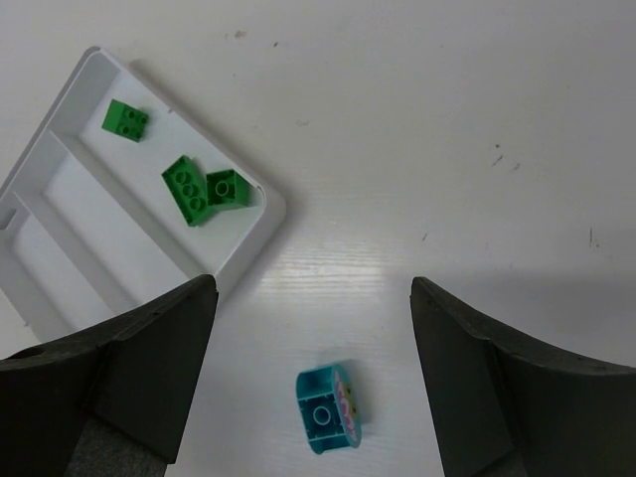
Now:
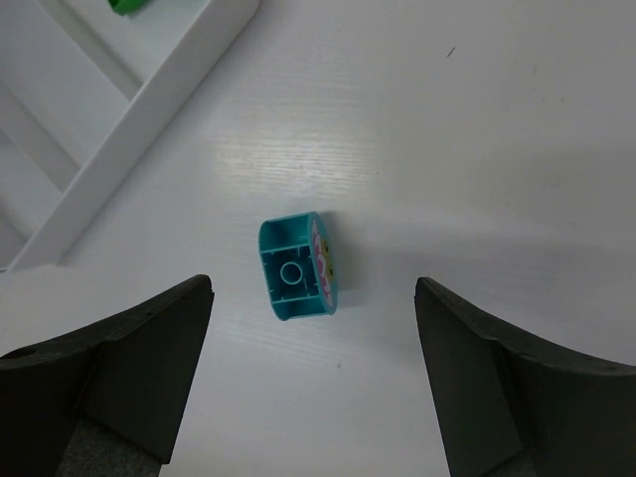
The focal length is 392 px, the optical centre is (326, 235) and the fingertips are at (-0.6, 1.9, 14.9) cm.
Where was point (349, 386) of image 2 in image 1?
out of view
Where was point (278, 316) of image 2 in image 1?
[314, 451]
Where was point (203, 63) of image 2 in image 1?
[249, 258]
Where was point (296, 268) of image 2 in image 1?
[325, 411]
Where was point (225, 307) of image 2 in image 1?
[273, 441]
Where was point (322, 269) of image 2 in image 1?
[345, 410]
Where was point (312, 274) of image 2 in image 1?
[337, 416]
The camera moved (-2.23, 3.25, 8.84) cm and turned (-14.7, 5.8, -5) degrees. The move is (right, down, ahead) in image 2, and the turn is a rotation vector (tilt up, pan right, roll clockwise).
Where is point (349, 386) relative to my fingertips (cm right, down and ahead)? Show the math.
Match in image 1: out of view, so can't triangulate
Depth ≈ 26.6 cm
Right of the camera = (x - centre x) · depth / focal length = (349 - 326) · 26.6 / 392 = 1.6 cm
Down from the camera = (y - centre y) · depth / focal length = (386 - 235) · 26.6 / 392 = 10.2 cm
Offset = (right, down, depth) - fingertips = (1.6, 10.2, 26.6) - (-0.6, 1.9, 14.9) = (2.2, 8.3, 11.7) cm
Between the fingers? no
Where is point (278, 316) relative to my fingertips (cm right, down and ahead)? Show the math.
Match in image 1: (314, 451)
Lens distortion: small, but there's too little parallax to triangulate reliably
Depth ≈ 22.8 cm
Right of the camera = (x - centre x) · depth / focal length = (278 - 326) · 22.8 / 392 = -2.8 cm
Down from the camera = (y - centre y) · depth / focal length = (316 - 235) · 22.8 / 392 = 4.7 cm
Offset = (right, down, depth) - fingertips = (-2.8, 4.7, 22.8) - (-0.6, 1.9, 14.9) = (-2.2, 2.8, 7.9) cm
Between the fingers? no
